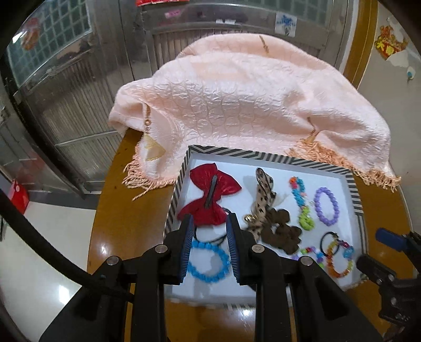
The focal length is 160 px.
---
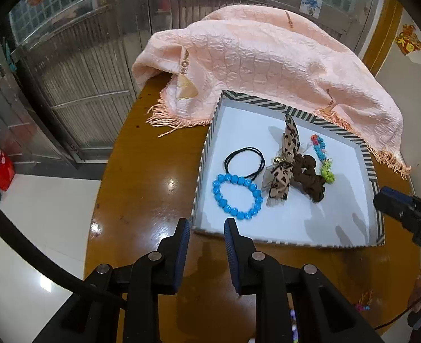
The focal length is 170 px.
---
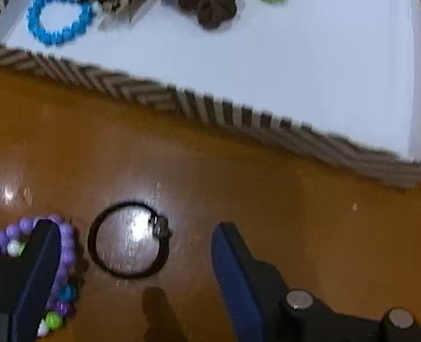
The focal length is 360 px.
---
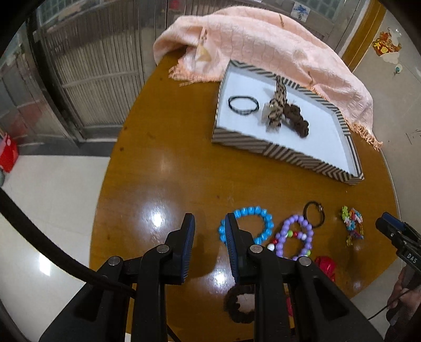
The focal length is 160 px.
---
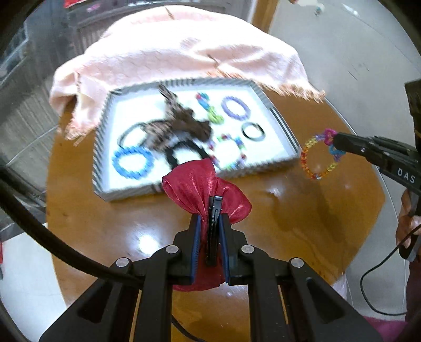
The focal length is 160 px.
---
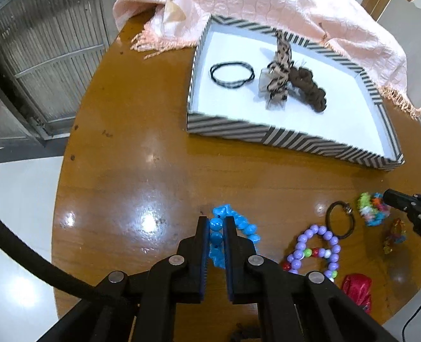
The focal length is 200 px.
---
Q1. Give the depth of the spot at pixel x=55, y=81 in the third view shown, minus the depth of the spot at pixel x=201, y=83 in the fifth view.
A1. -79 millimetres

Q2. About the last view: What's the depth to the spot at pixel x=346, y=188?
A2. approx. 201 millimetres

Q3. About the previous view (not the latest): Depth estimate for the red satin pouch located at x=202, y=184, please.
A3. approx. 127 millimetres

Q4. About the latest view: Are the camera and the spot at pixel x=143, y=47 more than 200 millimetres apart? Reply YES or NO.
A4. YES

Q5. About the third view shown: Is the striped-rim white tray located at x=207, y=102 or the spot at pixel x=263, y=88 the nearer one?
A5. the striped-rim white tray located at x=207, y=102

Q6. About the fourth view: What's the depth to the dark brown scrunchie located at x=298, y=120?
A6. approx. 254 millimetres

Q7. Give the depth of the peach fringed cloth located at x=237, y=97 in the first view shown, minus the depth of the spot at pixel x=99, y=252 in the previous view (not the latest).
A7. 75 millimetres

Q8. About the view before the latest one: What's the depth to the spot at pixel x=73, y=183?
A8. approx. 205 millimetres

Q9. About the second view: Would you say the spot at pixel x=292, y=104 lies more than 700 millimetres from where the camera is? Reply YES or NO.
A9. NO

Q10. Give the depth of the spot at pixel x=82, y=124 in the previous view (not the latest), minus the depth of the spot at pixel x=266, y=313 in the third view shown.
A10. 166 millimetres

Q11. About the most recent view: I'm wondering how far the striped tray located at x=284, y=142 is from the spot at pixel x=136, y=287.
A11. approx. 184 millimetres

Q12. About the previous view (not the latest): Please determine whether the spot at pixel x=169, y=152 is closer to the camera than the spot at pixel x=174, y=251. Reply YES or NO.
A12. NO

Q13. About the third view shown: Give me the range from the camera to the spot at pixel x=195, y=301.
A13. approx. 180 millimetres

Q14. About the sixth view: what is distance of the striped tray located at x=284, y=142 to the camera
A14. approx. 192 millimetres

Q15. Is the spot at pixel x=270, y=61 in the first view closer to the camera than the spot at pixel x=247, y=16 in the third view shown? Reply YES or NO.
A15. NO

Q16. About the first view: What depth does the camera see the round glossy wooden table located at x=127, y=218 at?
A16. approx. 233 millimetres

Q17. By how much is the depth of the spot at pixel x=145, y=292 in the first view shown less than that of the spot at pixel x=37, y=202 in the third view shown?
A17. 156 millimetres

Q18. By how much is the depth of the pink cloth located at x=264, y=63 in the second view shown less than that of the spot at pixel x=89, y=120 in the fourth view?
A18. 656 millimetres

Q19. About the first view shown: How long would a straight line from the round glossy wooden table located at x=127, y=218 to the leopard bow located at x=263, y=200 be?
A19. approx. 215 millimetres

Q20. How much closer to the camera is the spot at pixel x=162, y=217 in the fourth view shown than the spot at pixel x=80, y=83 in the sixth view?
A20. 551 millimetres

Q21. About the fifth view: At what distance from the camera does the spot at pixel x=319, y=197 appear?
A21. approx. 258 millimetres

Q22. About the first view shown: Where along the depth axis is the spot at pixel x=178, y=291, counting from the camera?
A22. approx. 173 millimetres

